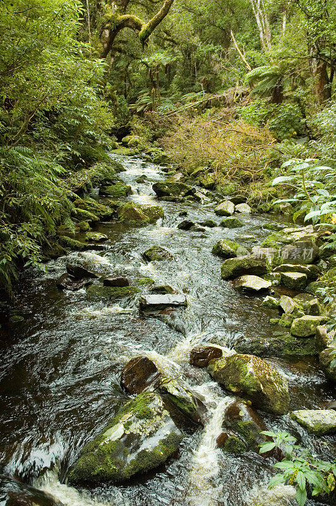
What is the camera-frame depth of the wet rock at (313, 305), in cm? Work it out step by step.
Edge pixels: (303, 307), (321, 307)
Physical size across the line of sight ≈ 26.1 cm
Apparent size = 321 - 303 = 18 px
Focal length ≈ 310 px
Distance from the camera = focal length × physical size / apparent size = 310 × 26.1 / 18 = 449.5 cm
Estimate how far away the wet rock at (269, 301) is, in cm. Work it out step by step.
Edge pixels: (263, 299), (279, 305)
Physical size across the line of sight ≈ 27.4 cm
Apparent size = √((279 - 263)² + (305 - 299)²) = 17 px
Distance from the camera = focal length × physical size / apparent size = 310 × 27.4 / 17 = 499.6 cm
